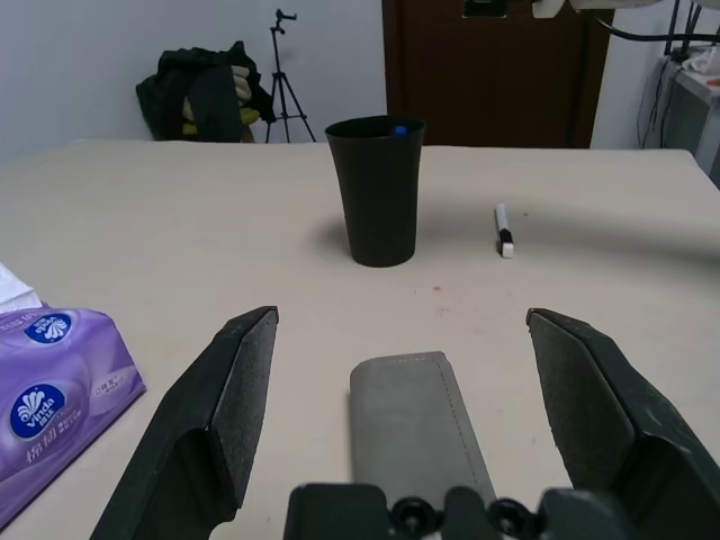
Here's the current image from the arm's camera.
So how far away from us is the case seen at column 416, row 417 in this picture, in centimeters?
Approximately 21.1 cm.

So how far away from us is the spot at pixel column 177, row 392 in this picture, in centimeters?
Approximately 8.1 cm.

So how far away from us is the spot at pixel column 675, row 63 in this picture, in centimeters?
Approximately 147.7 cm.

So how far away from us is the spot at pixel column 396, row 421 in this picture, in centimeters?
Approximately 21.0 cm.

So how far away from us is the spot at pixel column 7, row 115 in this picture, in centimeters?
Approximately 127.0 cm.

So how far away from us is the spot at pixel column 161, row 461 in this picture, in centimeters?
Approximately 6.7 cm.

